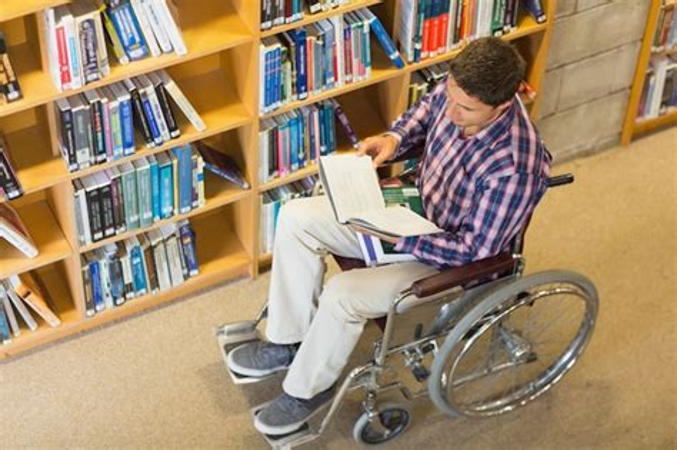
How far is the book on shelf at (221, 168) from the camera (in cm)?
358.4
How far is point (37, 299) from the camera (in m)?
3.533
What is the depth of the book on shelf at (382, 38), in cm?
352.0
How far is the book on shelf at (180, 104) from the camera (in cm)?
329.5
